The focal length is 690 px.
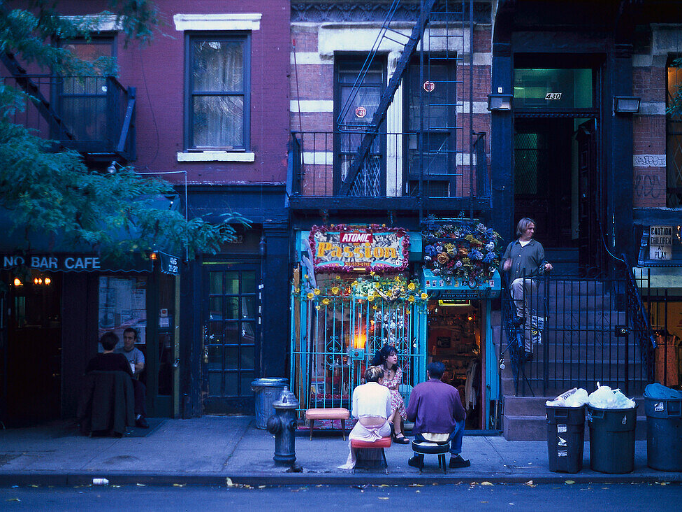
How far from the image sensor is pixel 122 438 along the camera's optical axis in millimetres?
10167

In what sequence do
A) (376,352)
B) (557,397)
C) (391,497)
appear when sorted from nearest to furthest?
1. (391,497)
2. (557,397)
3. (376,352)

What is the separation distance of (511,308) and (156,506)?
5.89 meters

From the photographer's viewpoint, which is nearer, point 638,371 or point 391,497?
point 391,497

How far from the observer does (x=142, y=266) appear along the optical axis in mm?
10073

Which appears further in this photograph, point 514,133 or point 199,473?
point 514,133

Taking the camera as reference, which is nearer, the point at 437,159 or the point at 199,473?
the point at 199,473

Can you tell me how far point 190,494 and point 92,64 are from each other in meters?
6.42

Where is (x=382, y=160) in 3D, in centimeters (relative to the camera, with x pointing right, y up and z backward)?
(70, 160, -1168)

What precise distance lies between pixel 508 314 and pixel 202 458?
16.3 ft

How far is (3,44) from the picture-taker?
8.71 meters

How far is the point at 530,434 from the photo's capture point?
9849 mm

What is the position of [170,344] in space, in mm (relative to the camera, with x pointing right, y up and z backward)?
(-2901, -1501, -11722)

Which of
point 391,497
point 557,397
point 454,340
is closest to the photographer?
point 391,497

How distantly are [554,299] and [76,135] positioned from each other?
838cm

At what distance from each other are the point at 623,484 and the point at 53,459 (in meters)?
6.95

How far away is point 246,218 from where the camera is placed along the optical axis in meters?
11.6

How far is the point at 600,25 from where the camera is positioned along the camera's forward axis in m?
11.7

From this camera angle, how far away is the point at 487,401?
11232 mm

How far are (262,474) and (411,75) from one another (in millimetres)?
7272

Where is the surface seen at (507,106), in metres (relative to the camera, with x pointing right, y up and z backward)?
(2.76, 2.48, -11.60)

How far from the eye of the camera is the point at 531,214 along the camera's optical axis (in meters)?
13.4

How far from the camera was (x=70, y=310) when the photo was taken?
38.5 feet
